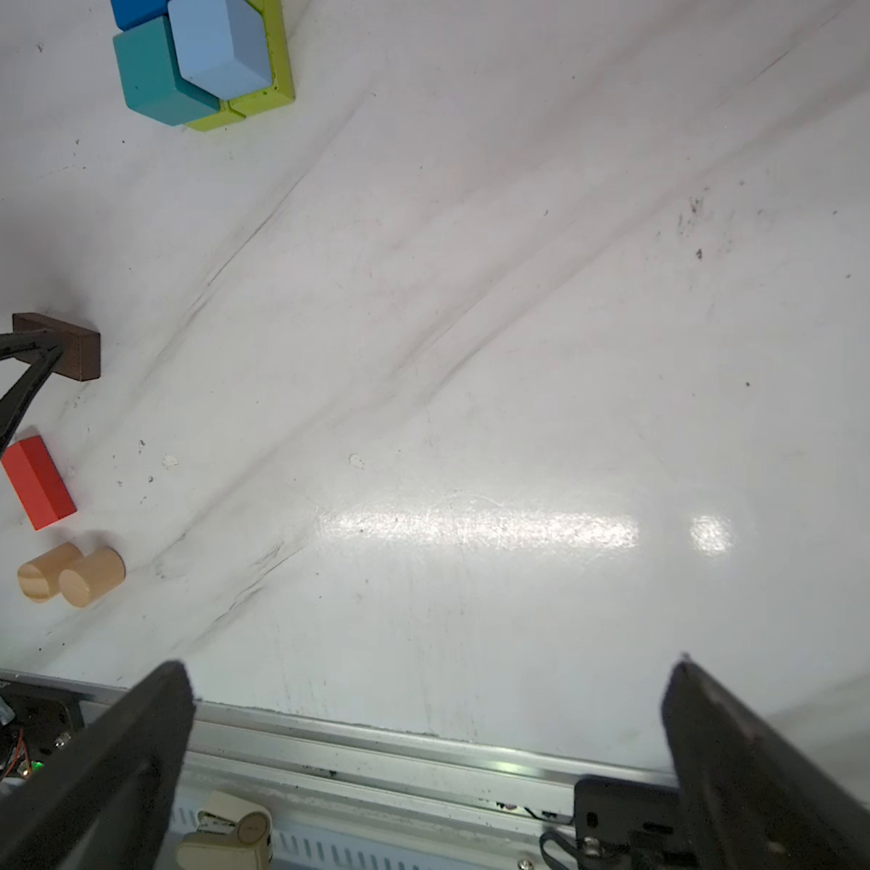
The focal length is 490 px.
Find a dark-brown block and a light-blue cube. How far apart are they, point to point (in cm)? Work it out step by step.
Dark-brown block: at (76, 367), depth ≈ 31.7 cm
Light-blue cube: at (217, 28), depth ≈ 20.9 cm
Difference across the image ≈ 18.7 cm
Depth difference = 31.7 - 20.9 = 10.8 cm
Distance = √(difference across the image² + depth difference²) = √(18.7² + 10.8²) = 21.6 cm
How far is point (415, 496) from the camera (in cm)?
28.1
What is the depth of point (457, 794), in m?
0.32
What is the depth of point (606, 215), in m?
0.22
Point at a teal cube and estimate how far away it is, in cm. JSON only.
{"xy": [159, 95], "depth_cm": 22.5}
